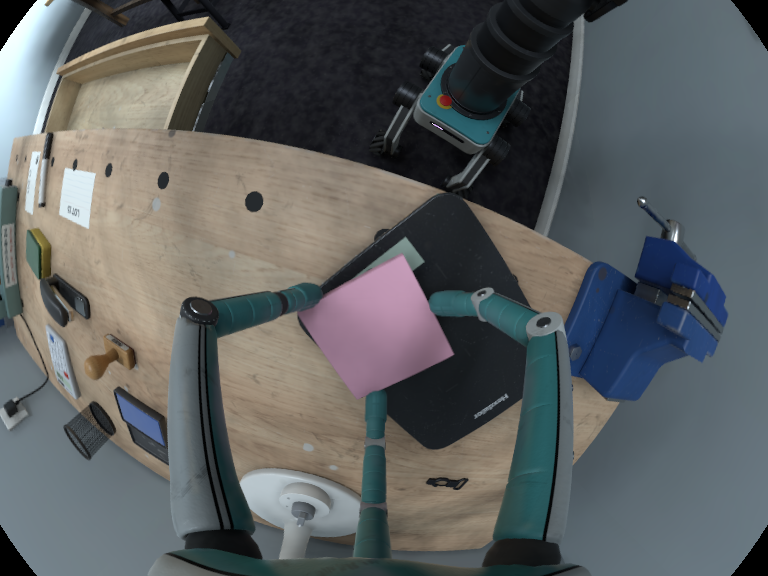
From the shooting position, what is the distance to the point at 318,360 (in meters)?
0.25

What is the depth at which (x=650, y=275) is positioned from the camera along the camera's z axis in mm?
175

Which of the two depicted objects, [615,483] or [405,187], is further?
[615,483]

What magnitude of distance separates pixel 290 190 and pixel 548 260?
24.3cm

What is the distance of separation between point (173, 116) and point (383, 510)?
0.49 metres

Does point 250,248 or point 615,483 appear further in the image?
point 615,483

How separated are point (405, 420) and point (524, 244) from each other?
0.20 metres

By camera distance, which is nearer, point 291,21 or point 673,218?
point 673,218

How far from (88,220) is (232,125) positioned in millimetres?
1017

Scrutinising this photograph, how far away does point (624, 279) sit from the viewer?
217 mm

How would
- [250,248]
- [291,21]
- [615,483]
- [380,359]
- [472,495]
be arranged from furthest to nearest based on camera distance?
1. [291,21]
2. [615,483]
3. [472,495]
4. [250,248]
5. [380,359]

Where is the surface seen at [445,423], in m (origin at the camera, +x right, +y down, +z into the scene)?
(0.063, 0.139, 0.250)

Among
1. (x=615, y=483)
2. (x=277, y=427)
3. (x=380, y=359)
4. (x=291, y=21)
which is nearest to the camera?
(x=380, y=359)

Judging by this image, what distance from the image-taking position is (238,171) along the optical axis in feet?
0.66

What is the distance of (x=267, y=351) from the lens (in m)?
0.25

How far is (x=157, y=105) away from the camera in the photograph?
11.81 inches

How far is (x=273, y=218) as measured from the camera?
214mm

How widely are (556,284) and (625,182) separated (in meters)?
0.76

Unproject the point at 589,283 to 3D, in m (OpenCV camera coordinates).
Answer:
(0.207, -0.005, 0.219)

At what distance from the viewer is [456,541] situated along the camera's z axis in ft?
1.21

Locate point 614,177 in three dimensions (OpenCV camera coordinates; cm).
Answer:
(77.0, -36.9, 62.4)

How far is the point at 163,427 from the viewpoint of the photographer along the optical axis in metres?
0.27

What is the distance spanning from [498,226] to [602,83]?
1.23 meters
